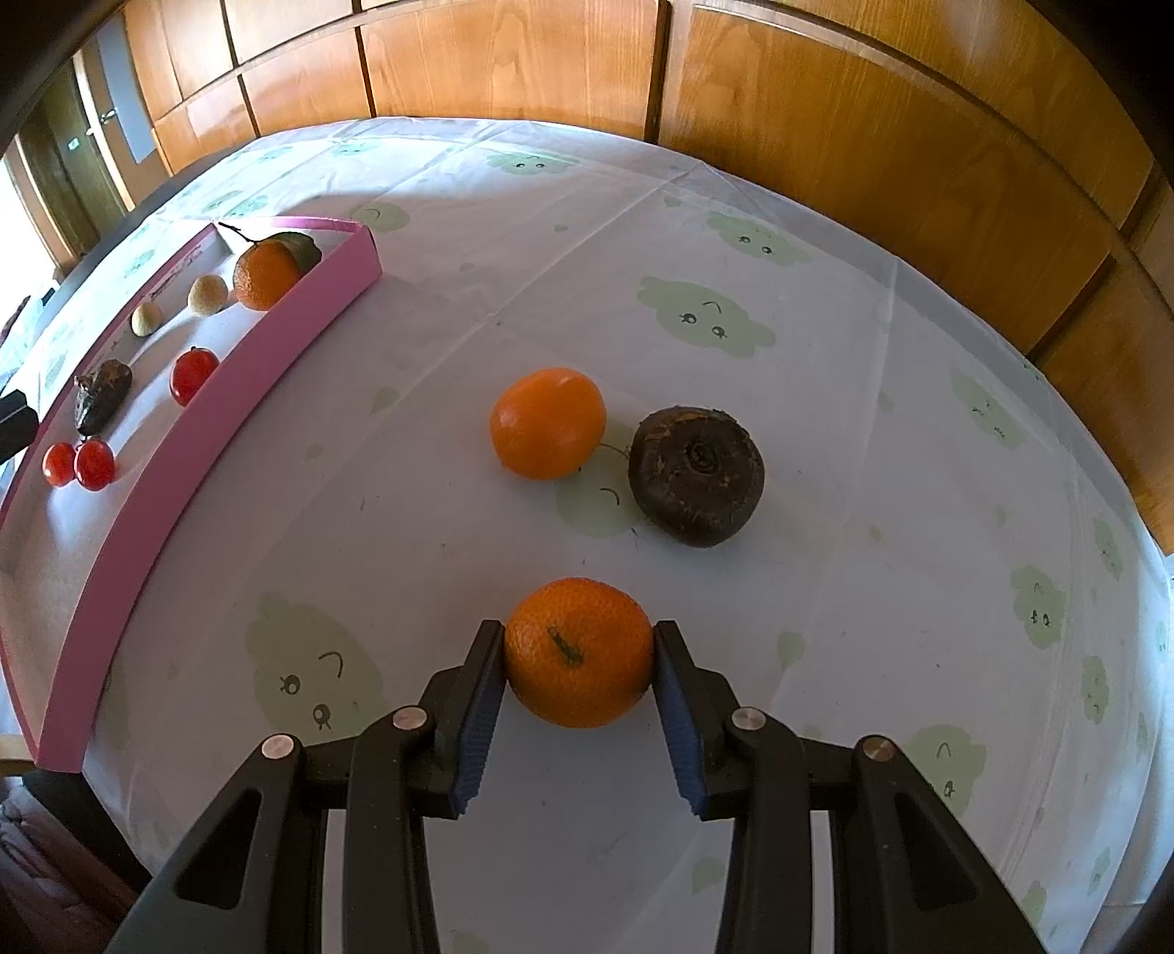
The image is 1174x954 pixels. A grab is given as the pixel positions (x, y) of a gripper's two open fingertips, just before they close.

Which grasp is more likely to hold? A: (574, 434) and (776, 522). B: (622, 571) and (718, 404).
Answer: B

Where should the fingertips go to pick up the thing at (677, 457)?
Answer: [[639, 600], [723, 397]]

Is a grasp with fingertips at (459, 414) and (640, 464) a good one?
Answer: No

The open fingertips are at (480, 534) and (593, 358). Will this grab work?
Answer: Yes

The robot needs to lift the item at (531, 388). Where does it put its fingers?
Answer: [[467, 492], [618, 391]]

